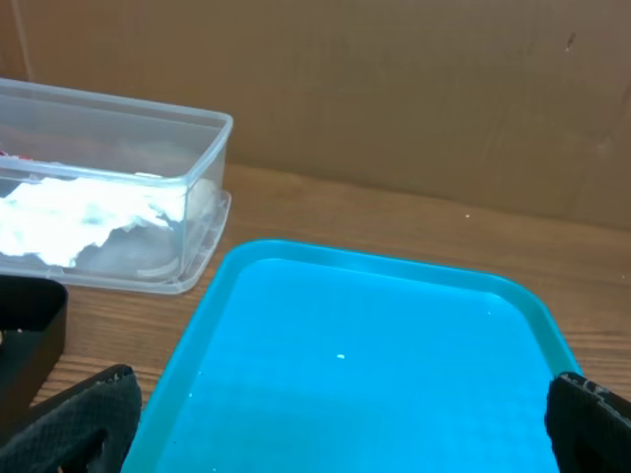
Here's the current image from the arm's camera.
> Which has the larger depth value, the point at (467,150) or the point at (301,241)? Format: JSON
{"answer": "point at (467,150)"}
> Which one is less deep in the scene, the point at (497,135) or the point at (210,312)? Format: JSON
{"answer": "point at (210,312)"}
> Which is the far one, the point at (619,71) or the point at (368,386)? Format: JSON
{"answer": "point at (619,71)"}
